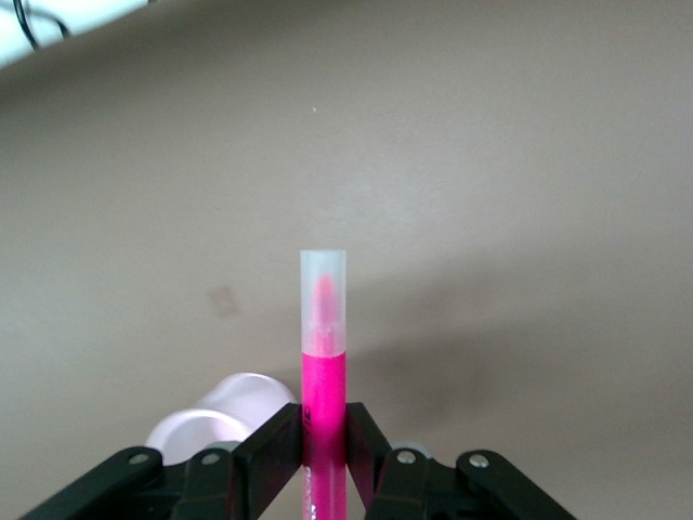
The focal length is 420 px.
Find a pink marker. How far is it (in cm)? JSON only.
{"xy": [324, 374], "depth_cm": 14.0}
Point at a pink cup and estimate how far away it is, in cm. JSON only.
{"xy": [222, 417], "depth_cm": 30.6}
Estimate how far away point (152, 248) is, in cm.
39.1
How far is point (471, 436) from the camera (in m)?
0.364
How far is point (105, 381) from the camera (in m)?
0.406
